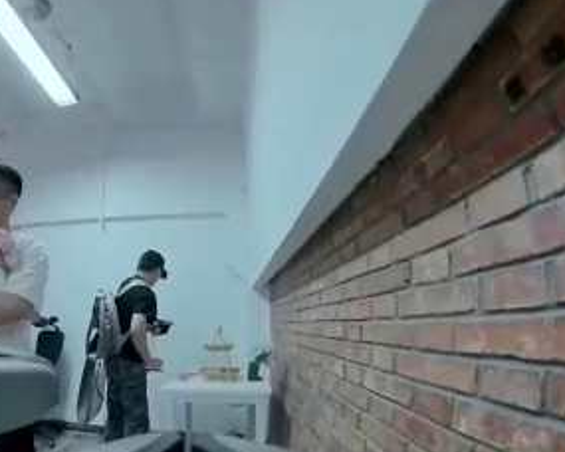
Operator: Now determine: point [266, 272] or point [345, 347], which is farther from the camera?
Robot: point [266, 272]
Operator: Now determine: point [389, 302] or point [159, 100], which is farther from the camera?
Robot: point [159, 100]
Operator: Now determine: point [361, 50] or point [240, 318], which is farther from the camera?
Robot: point [240, 318]
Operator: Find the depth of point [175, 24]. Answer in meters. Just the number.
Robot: 2.03
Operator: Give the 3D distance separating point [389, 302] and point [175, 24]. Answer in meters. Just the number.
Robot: 2.38
